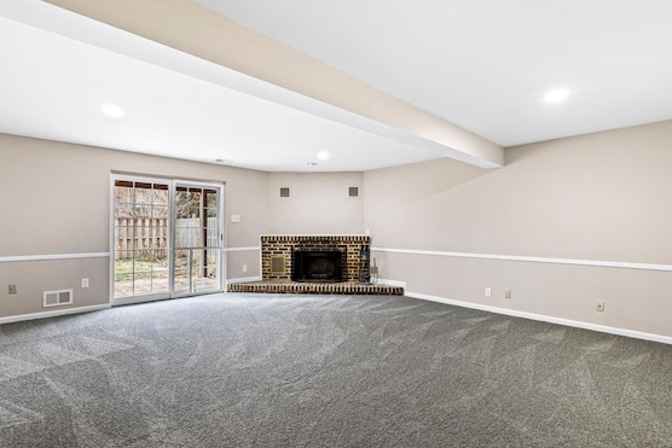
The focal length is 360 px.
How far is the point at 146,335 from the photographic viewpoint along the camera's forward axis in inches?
159

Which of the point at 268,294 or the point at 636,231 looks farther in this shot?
the point at 268,294

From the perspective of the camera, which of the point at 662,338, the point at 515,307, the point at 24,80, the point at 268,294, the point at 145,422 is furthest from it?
the point at 268,294

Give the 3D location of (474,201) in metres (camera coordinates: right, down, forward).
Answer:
(2.10, -0.34, 5.53)

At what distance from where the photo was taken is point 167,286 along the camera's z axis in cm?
611

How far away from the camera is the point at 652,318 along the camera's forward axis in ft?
13.0

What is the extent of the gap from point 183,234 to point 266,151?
2229 millimetres

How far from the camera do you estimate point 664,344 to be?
12.5 ft

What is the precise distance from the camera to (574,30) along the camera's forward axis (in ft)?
7.40

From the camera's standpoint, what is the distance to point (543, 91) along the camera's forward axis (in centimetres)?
319

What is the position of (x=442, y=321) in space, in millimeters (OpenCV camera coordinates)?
(1383, 1273, 4647)

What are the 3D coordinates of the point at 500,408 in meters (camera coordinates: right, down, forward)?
(1.13, 1.27, 2.43)

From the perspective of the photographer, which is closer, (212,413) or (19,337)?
(212,413)

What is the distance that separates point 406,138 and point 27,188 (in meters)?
4.90

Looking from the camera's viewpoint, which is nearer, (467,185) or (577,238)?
(577,238)

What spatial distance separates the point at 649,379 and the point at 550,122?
8.64 feet

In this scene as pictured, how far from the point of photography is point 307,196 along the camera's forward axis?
7.45m

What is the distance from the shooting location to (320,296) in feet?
20.5

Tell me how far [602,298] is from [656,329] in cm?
55

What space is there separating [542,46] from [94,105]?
12.8ft

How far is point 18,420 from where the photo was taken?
221 centimetres

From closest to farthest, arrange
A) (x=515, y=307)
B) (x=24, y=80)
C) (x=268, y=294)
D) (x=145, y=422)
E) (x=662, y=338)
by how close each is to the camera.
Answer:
(x=145, y=422) → (x=24, y=80) → (x=662, y=338) → (x=515, y=307) → (x=268, y=294)

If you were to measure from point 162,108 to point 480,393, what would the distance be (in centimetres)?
384
